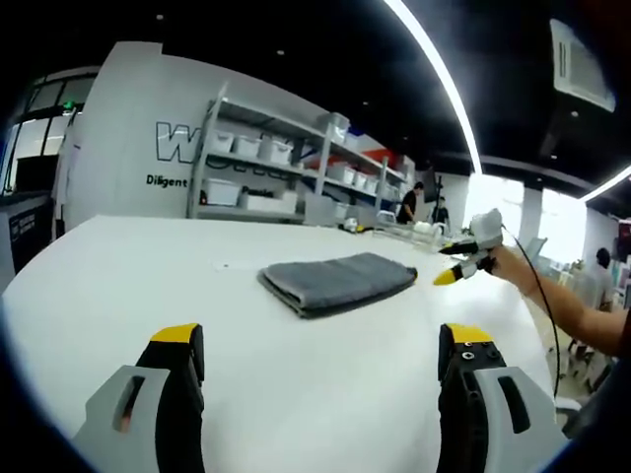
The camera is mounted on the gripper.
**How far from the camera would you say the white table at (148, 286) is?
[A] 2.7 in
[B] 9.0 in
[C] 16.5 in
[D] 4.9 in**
B

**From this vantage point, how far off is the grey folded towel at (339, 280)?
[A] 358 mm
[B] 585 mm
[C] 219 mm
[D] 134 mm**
A

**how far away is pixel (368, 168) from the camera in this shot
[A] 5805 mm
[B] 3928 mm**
B

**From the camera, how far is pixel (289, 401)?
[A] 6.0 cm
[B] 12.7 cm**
B

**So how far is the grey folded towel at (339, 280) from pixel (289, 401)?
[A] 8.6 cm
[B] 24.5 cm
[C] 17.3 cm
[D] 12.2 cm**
B

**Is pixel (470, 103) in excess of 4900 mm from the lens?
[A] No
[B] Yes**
A

